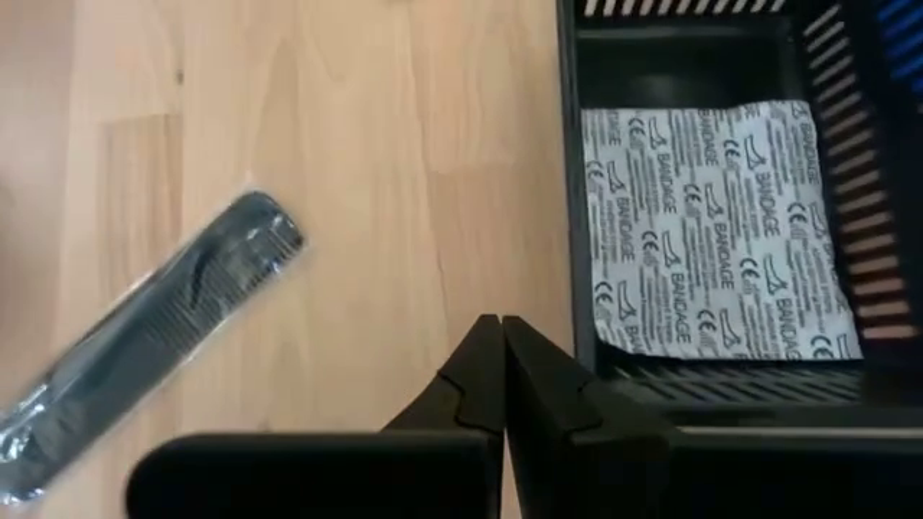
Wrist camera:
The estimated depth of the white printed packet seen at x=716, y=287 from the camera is 15 centimeters.
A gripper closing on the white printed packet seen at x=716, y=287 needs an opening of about 8 centimeters.
